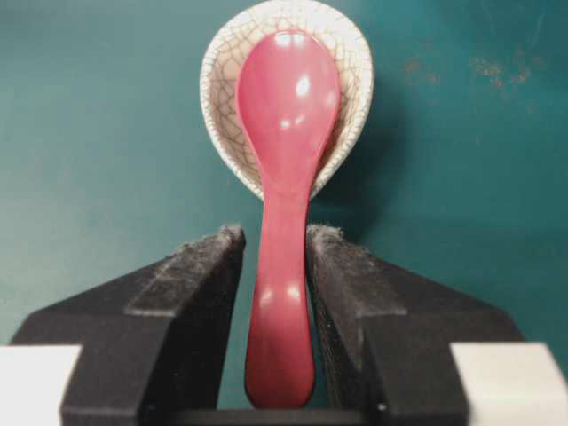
**Question:** Taking depth into account, what's the distance between pixel x=187, y=95 and pixel x=455, y=389? Report lengths in cm.
**Answer:** About 19.1 centimeters.

**Question:** Give me the range from the camera to pixel x=548, y=295. Report lengths in cm.
**Answer:** About 18.5 centimeters.

**Question:** If you stretched a string from pixel x=328, y=18 straight to pixel x=548, y=295, how long would it be? Report lengths in cm.
**Answer:** About 12.5 centimeters.

**Question:** How far off is pixel x=187, y=95 from whoever took this picture? Report lengths in cm.
**Answer:** About 23.9 centimeters.

**Question:** From where this photo was taken, how far away is pixel x=455, y=389? Report lengths in cm.
**Answer:** About 7.5 centimeters.

